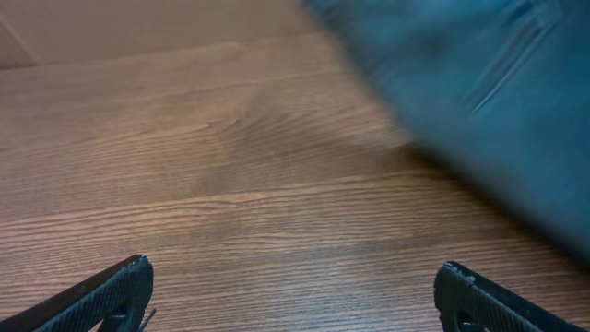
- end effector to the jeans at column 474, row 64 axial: 14 centimetres
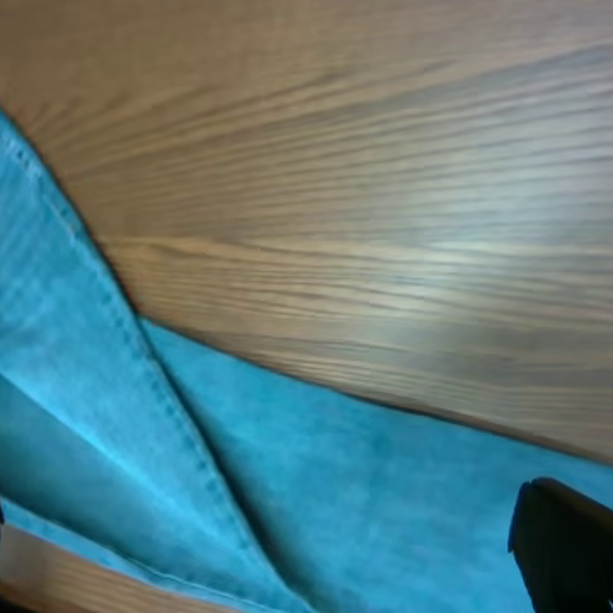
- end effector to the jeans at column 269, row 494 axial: 26 centimetres
